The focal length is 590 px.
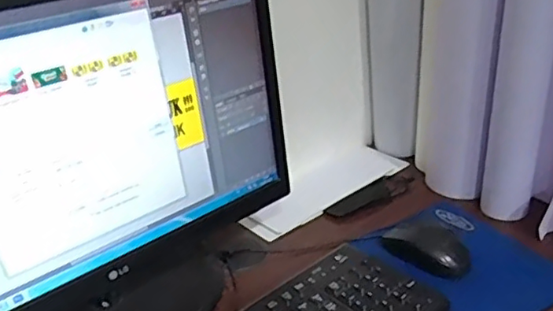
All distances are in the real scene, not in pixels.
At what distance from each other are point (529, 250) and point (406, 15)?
352 millimetres

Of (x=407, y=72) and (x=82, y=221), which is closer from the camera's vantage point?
(x=82, y=221)

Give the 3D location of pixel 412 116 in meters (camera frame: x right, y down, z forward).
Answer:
(0.205, -0.058, 0.875)

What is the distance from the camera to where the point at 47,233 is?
1.664ft

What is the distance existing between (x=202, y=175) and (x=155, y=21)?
0.520ft

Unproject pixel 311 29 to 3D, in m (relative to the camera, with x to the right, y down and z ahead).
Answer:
(0.055, -0.196, 0.929)

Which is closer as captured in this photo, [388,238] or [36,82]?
[36,82]

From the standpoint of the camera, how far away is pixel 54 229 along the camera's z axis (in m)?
0.510

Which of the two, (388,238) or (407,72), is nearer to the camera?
(388,238)

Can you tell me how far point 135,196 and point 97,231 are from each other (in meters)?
0.046

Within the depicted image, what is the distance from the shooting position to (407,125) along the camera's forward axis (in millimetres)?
887

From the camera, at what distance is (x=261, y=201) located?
0.699 metres

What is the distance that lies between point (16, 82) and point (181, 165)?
0.171 m

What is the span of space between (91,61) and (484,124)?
483mm

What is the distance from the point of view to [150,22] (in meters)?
0.522

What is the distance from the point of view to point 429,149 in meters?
0.855

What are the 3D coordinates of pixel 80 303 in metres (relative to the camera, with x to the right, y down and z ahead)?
(-0.202, 0.154, 0.613)

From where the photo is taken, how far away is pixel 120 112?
0.526m

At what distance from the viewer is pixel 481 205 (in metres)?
0.784

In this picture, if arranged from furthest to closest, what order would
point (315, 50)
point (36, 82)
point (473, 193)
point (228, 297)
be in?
point (315, 50) → point (473, 193) → point (228, 297) → point (36, 82)

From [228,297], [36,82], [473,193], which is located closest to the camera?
[36,82]

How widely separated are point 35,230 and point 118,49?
166 mm

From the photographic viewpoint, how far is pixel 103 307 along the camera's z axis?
2.045 feet
